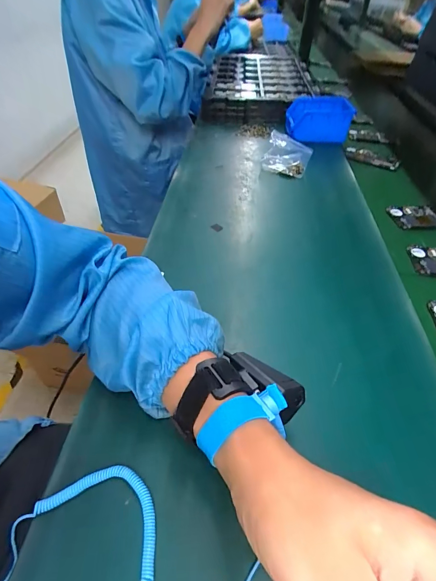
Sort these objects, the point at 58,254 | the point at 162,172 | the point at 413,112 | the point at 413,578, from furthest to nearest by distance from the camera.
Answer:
the point at 413,112 > the point at 162,172 > the point at 58,254 > the point at 413,578

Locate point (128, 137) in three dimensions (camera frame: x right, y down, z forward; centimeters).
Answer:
(-25.9, -44.3, 92.2)

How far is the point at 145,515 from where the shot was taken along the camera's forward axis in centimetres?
24.3

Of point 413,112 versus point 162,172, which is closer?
point 162,172

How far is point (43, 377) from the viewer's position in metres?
1.056

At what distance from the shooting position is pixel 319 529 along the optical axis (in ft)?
0.492

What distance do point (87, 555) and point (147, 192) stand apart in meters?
0.969

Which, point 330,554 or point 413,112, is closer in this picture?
point 330,554

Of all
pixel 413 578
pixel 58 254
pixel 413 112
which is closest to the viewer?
pixel 413 578

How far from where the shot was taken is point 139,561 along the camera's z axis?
0.227m

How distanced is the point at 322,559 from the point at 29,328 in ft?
0.881

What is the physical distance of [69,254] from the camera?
0.284 metres

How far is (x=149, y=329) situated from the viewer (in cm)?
25.4

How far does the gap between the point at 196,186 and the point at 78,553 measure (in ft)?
1.721

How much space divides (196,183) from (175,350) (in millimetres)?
418

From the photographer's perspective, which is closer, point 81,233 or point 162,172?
point 81,233

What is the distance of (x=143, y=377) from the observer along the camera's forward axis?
25.6 cm

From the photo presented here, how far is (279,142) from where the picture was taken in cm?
67.9

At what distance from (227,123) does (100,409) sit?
767 mm

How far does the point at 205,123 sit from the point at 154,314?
73.0 centimetres

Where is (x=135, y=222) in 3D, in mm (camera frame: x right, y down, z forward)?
(-287, -237, 1110)

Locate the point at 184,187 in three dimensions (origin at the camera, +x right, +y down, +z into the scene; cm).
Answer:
(-6.2, -19.0, 59.0)

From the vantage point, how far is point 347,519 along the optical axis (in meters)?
0.149
